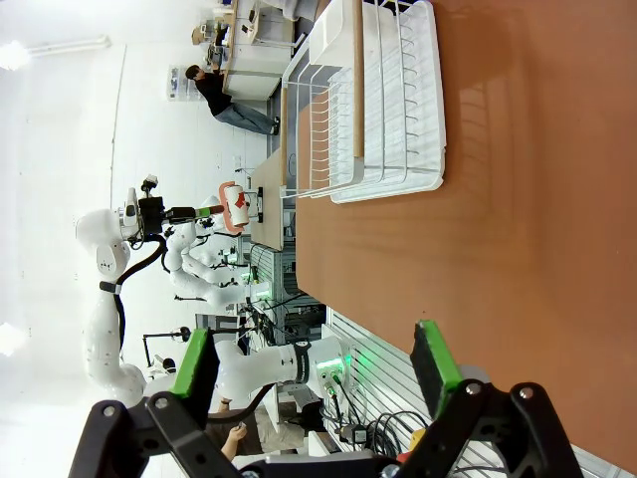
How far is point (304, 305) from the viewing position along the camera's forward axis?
7.793ft

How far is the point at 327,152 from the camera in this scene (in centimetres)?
95.7

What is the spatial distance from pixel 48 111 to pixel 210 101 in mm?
2251

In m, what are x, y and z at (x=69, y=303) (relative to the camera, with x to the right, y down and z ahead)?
(-3.190, 0.729, 3.788)

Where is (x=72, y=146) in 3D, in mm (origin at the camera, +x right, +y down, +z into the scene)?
(-3124, -1254, 3688)

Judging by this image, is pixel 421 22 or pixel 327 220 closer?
pixel 421 22

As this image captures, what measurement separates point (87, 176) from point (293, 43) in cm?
301.6

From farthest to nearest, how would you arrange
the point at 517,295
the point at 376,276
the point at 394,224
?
the point at 376,276 → the point at 394,224 → the point at 517,295

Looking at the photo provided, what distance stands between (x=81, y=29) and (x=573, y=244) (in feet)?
17.683

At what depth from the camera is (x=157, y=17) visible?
3659mm

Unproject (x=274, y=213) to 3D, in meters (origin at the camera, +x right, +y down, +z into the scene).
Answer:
(-0.287, -0.207, 2.284)

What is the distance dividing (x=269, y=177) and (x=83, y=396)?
404.8cm

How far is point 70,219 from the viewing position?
147.83 inches

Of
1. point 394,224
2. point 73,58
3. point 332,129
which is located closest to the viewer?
point 394,224

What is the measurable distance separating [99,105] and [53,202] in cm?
137.5

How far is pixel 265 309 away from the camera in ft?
7.221

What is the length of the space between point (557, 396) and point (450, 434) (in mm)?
331

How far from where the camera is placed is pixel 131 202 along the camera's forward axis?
2.556ft

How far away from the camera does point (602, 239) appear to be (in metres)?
0.267

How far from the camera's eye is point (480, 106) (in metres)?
0.419

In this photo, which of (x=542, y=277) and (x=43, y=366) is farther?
(x=43, y=366)

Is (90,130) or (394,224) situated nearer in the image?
(394,224)

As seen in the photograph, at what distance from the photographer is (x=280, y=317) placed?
2194 millimetres
